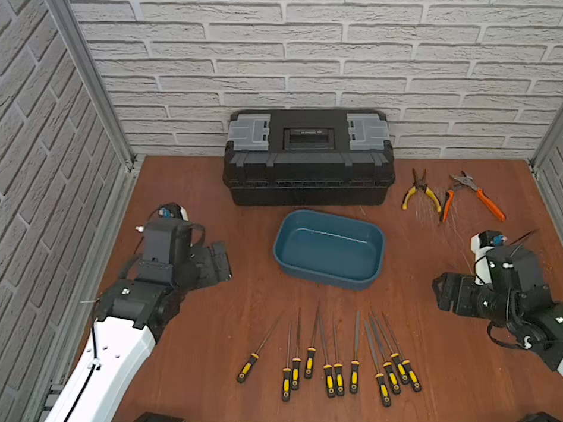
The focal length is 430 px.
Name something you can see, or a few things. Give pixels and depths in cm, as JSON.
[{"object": "file tool four", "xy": [312, 349], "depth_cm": 88.1}, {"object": "yellow handled pliers", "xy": [416, 186], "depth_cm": 116.1}, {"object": "file tool three", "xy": [296, 361], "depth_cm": 86.9}, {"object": "file tool five", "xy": [330, 377], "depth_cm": 84.2}, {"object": "orange handled pliers", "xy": [462, 179], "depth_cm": 118.0}, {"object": "file tool two", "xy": [287, 372], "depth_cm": 85.0}]
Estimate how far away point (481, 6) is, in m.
0.929
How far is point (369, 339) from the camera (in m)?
0.899
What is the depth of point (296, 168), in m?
1.009
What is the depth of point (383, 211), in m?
1.116
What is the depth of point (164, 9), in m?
0.934
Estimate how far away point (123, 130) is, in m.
1.186
